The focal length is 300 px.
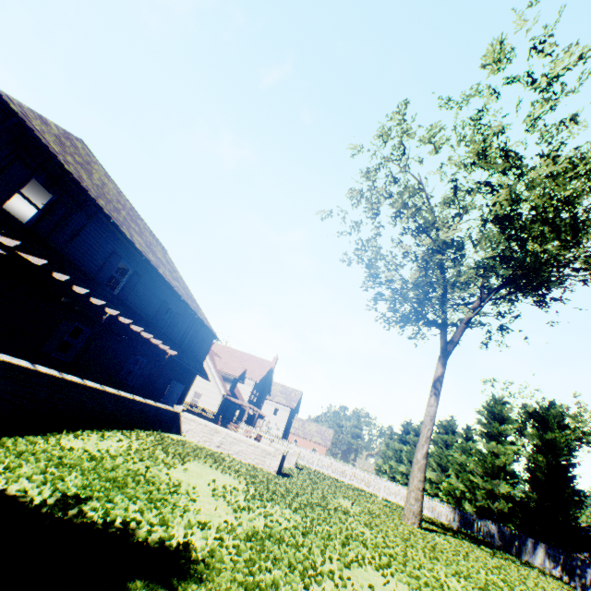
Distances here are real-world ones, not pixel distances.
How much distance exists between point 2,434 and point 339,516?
8520mm

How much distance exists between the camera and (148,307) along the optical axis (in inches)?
674

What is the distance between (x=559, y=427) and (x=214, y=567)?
1281 inches

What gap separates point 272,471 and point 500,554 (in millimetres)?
14297

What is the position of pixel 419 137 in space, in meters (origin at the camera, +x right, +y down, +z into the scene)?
(7.82, -9.97, 18.61)

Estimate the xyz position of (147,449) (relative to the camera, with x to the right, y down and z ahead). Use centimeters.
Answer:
(-418, 433, 833)

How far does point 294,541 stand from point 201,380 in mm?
28892

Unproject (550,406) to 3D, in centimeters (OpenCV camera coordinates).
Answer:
(2253, 982, 2608)

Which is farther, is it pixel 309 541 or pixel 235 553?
pixel 309 541

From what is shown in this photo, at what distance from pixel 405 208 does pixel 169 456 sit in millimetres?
16450

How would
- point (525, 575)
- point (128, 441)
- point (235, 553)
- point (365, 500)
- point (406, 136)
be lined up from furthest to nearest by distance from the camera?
1. point (406, 136)
2. point (365, 500)
3. point (525, 575)
4. point (128, 441)
5. point (235, 553)

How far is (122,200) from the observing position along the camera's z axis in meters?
17.7

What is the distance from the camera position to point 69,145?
12.9 meters

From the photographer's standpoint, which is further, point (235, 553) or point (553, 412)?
point (553, 412)

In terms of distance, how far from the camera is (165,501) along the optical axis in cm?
558

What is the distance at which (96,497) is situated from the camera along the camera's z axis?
195 inches

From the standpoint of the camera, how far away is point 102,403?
8.91 metres

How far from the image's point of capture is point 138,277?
15703mm

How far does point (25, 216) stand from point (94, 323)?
7.86m

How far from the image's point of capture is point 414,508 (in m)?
13.4

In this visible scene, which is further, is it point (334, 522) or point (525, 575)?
point (525, 575)

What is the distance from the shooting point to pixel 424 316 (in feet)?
54.7

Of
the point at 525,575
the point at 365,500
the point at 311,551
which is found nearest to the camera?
the point at 311,551
